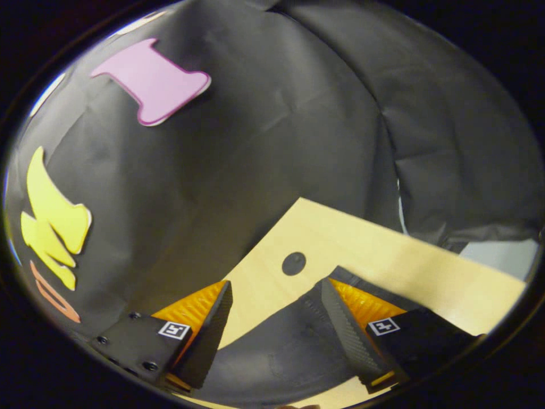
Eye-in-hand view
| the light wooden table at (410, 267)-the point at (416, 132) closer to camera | light wooden table at (410, 267) |
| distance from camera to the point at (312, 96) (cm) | 39.7 |
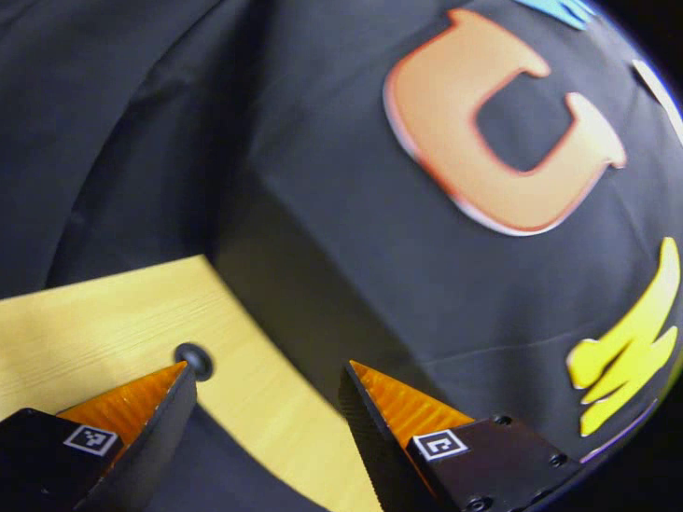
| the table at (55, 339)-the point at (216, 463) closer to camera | table at (55, 339) |
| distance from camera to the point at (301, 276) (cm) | 36.0 |
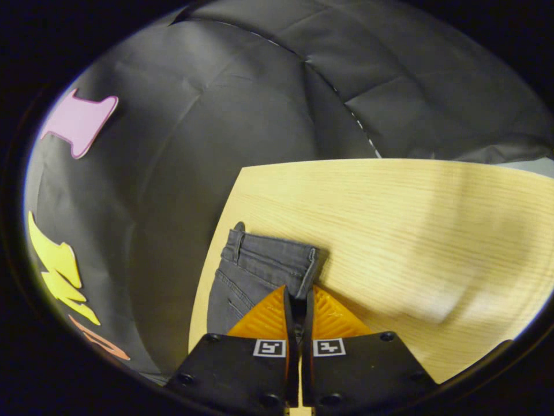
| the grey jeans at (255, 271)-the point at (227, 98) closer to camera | grey jeans at (255, 271) |
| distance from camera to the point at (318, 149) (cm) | 48.7 |
